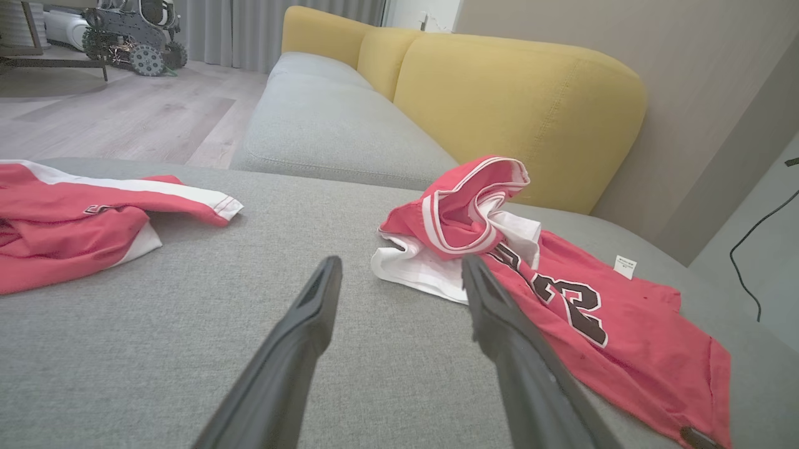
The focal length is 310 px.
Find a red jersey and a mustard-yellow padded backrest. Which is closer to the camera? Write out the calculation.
Red jersey: at (631, 348), depth ≈ 26.5 cm
Mustard-yellow padded backrest: at (534, 101), depth ≈ 66.9 cm
Compare the depths: 26.5 < 66.9
Closer to the camera: red jersey
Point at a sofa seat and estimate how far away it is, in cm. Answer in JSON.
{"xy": [328, 131], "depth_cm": 70.8}
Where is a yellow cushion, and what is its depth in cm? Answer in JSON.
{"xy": [387, 41], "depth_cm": 174.0}
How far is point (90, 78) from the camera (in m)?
1.721
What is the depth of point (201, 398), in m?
0.175
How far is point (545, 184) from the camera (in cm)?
72.9
